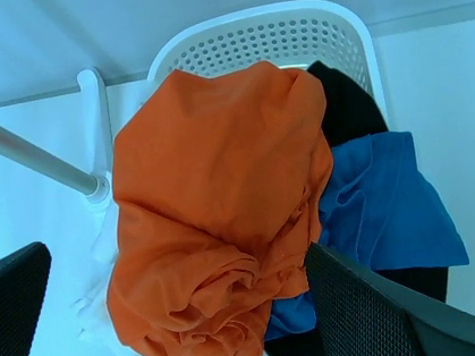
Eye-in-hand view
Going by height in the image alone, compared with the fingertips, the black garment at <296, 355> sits lower.
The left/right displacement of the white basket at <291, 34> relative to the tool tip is 0.124 m to the right.
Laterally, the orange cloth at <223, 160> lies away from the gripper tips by 0.034 m to the right.
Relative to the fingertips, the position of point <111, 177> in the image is higher.
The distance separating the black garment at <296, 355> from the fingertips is 0.262 m.
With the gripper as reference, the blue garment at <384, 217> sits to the right.
